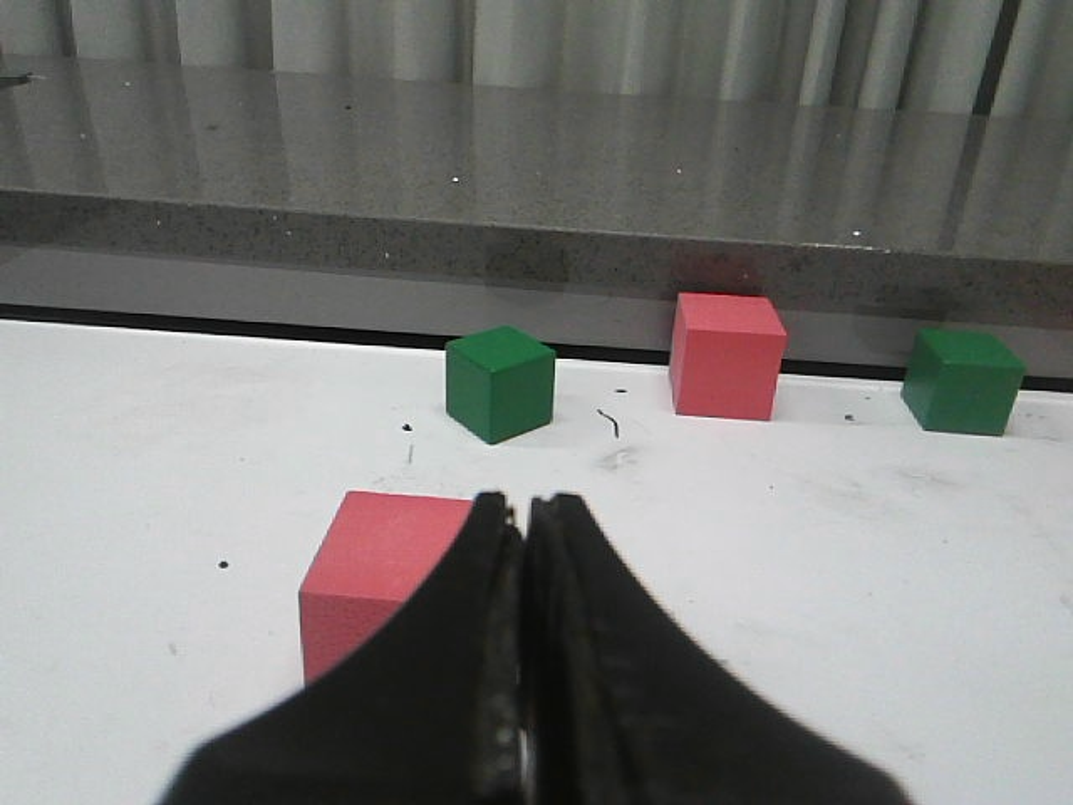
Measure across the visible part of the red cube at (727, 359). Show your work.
Actual span ~ 8.1 cm
Opposite edges: (724, 415), (732, 295)
Apparent span = sqrt((732 - 724)**2 + (415 - 295)**2) = 120 px
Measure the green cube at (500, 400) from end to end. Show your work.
Actual span ~ 7.0 cm
Opposite edges: (500, 327), (500, 440)
Apparent span = 440 - 327 = 113 px
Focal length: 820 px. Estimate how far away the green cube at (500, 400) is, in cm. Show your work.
Distance from the camera = focal length * actual span / apparent span = 820 * 7.0 / 113 = 50.8 cm
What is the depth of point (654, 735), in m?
0.061
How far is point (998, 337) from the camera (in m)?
0.561
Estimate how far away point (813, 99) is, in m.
1.123
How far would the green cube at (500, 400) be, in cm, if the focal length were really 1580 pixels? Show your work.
Distance from the camera = focal length * actual span / apparent span = 1580 * 7.0 / 113 = 97.9 cm
